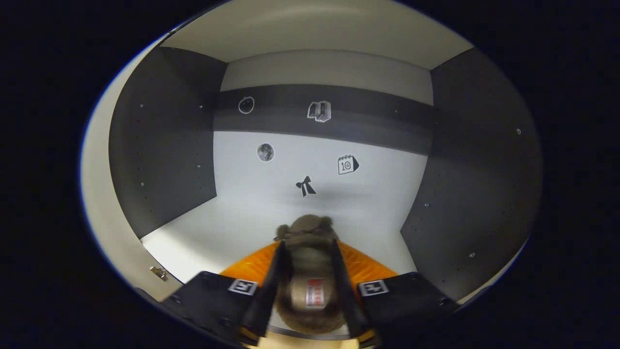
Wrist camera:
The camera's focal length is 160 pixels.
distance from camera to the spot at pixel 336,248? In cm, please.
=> 13.2 centimetres or so.
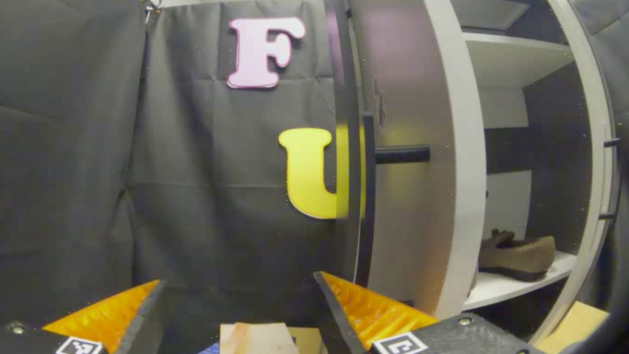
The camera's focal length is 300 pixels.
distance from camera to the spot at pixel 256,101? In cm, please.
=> 99.8 centimetres or so.
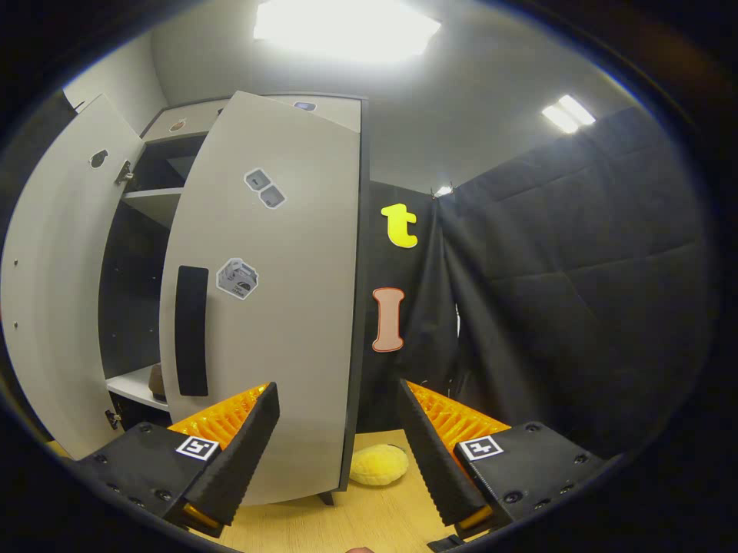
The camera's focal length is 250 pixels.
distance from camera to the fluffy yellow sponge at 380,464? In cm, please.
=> 43.7 centimetres or so.
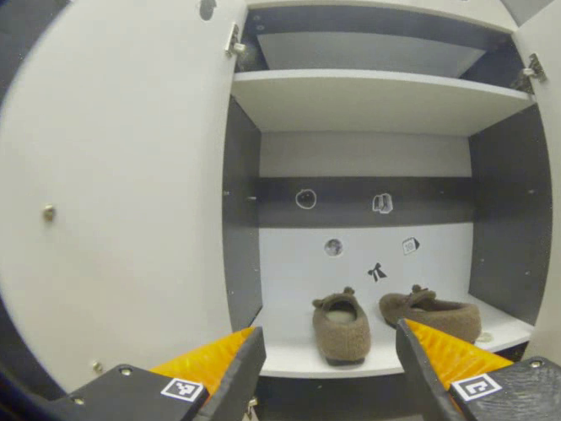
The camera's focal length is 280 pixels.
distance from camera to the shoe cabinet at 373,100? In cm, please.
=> 39.2 centimetres or so.
